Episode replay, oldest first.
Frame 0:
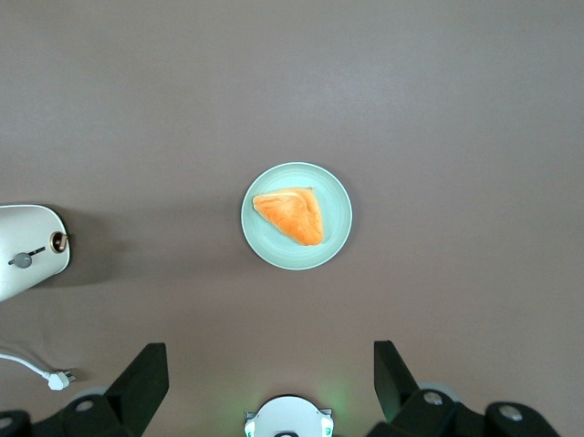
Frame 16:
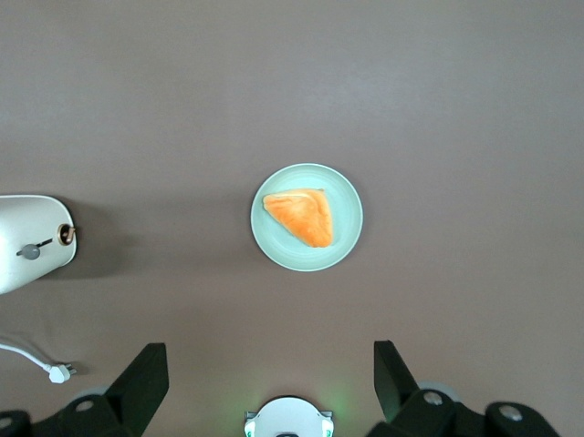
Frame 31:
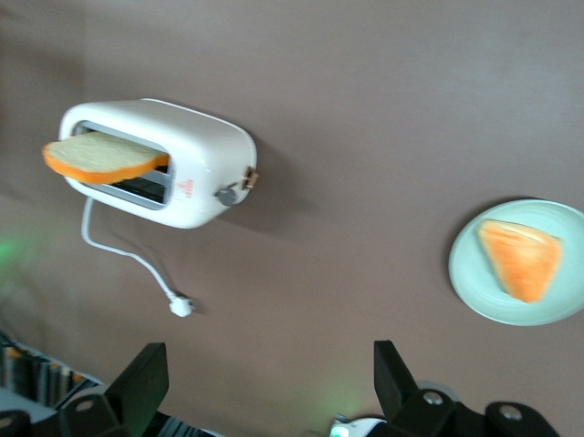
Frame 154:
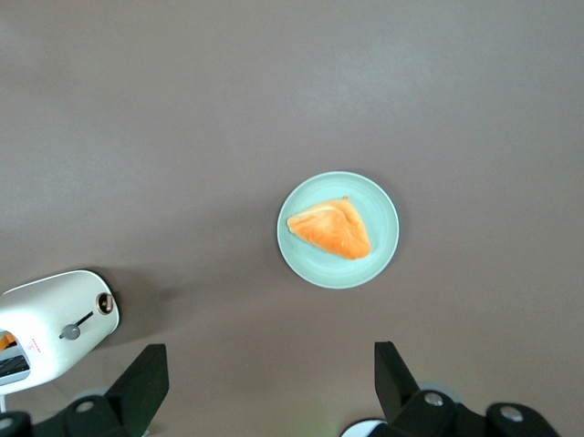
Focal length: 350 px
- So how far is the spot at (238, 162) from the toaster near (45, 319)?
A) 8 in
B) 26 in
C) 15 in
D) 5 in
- C)
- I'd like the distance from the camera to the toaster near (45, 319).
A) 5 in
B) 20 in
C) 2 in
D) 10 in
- B)
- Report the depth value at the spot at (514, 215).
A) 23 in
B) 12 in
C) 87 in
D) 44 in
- A)
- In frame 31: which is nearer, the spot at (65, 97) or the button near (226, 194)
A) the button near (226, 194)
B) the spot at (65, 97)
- A)
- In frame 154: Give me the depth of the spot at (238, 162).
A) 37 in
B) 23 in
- B)
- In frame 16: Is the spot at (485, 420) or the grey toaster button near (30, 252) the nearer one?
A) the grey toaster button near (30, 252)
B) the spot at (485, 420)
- B)
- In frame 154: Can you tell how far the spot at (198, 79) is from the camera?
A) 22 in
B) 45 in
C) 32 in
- A)
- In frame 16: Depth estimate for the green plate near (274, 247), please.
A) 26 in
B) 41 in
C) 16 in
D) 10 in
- A)
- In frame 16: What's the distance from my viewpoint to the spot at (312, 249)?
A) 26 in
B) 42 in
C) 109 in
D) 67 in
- A)
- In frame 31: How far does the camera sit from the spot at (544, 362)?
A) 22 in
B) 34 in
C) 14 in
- A)
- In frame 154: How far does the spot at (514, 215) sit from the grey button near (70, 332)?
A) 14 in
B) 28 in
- B)
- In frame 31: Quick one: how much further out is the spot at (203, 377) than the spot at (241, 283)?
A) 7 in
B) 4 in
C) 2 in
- B)
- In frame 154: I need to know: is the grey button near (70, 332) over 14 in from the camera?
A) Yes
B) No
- A)
